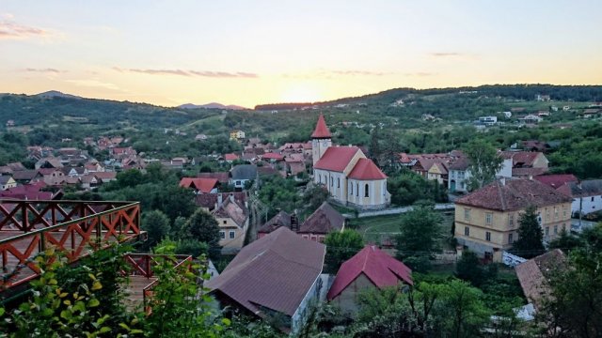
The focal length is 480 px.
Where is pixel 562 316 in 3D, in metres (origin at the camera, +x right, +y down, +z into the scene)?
(6.96, 3.93, 12.79)

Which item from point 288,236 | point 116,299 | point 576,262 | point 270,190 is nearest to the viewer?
point 116,299

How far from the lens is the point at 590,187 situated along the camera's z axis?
46.4 meters

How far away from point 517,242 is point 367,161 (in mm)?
20209

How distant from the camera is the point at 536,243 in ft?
107

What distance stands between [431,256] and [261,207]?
22.3 metres

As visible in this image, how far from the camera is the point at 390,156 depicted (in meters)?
68.1

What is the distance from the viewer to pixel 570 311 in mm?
12367

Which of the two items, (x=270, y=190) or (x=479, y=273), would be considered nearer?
(x=479, y=273)

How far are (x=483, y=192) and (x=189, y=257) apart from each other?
3295 centimetres

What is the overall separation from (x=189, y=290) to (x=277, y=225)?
33.8 m

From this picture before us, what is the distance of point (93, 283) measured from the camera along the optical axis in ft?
16.9

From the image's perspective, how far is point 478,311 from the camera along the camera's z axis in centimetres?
1800

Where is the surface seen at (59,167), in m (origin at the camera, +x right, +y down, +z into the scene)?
(-38.57, -0.23, 77.00)

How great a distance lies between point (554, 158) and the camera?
6262 centimetres

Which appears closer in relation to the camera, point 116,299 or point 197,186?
point 116,299

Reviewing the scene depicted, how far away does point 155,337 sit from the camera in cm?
520

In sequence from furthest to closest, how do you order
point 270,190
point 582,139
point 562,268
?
point 582,139 → point 270,190 → point 562,268

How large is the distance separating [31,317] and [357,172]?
47151 mm

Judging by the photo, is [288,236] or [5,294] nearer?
[5,294]

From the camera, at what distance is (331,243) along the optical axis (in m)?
31.6

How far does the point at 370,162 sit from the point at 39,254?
47.0 metres

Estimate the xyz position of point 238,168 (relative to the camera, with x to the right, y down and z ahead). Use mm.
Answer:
(-8734, -66, 67250)
